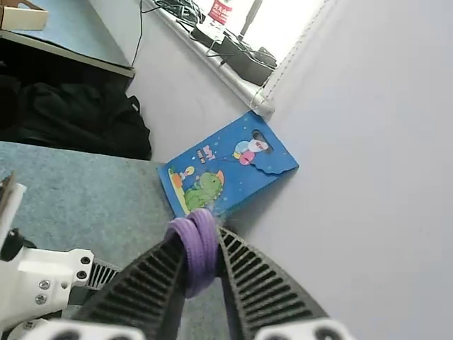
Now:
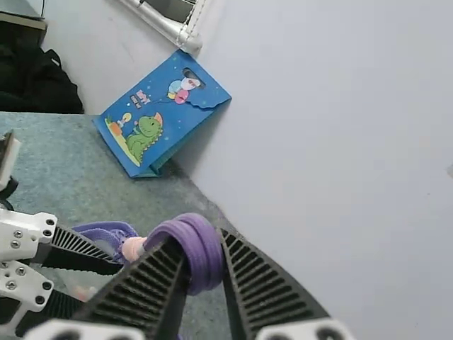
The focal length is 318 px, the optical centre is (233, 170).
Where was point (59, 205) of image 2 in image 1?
[109, 255]
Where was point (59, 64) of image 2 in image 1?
[138, 109]
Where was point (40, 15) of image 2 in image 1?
[131, 65]
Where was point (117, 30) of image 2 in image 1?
[196, 86]
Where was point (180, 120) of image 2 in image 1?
[241, 181]
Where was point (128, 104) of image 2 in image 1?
[193, 158]
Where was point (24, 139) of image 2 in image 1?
[92, 181]
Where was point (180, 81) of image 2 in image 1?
[248, 142]
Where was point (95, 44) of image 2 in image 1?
[173, 96]
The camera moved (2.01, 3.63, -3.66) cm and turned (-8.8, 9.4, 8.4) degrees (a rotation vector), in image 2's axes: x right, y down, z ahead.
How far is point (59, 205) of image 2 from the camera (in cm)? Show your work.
In image 1: (109, 255)
Lens distortion: small
Corrected for the turn = (109, 255) rotated by (8.8, -9.4, -8.4) degrees = (61, 231)
Shift in y = 231 − 205 = 26 px
Pixels from centre = 231 − 170 = 61 px
Depth = (focal length × move down − pixels from centre × move ahead) ÷ shift = (318 × 3.63 − 61 × (-3.66)) ÷ 26 = (1154.34 − (-223.26)) ÷ 26 = 1377.6 ÷ 26 = 53.0 cm
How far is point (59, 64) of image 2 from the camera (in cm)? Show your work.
In image 1: (138, 109)
Lens distortion: small
Corrected for the turn = (138, 109) rotated by (8.8, -9.4, -8.4) degrees = (59, 71)
Shift in y = 71 − 64 = 7 px, too small to triangulate
Estimated depth ≈ 115.2 cm
